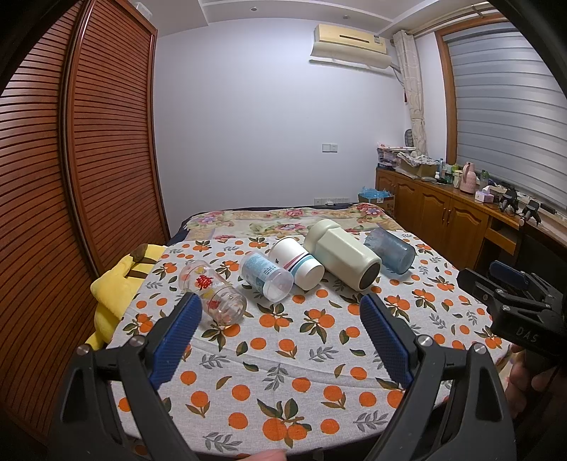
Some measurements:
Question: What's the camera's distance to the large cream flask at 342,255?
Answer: The distance between the lens and the large cream flask at 342,255 is 35 centimeters.

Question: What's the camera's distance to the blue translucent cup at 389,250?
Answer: The distance between the lens and the blue translucent cup at 389,250 is 40 centimeters.

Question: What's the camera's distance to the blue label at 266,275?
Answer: The distance between the lens and the blue label at 266,275 is 32 centimeters.

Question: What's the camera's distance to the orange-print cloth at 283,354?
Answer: The distance between the lens and the orange-print cloth at 283,354 is 24 centimeters.

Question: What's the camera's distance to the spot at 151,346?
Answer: The distance between the lens and the spot at 151,346 is 7 centimeters.

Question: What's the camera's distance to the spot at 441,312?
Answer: The distance between the lens and the spot at 441,312 is 28 centimeters.

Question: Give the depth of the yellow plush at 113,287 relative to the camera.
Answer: The distance from the camera to the yellow plush at 113,287 is 43 centimeters.

